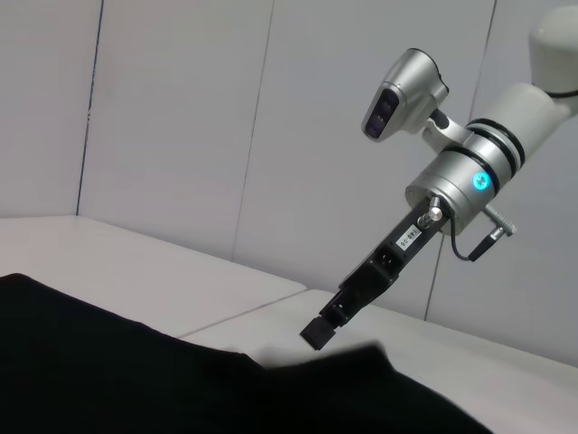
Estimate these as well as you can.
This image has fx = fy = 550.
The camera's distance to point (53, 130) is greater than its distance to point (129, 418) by 24 inches.
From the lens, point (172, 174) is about 41 inches away.
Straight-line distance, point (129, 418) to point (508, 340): 23 inches.
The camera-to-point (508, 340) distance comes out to 32 inches.
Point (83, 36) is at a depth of 42 inches.
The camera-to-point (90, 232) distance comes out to 40 inches.
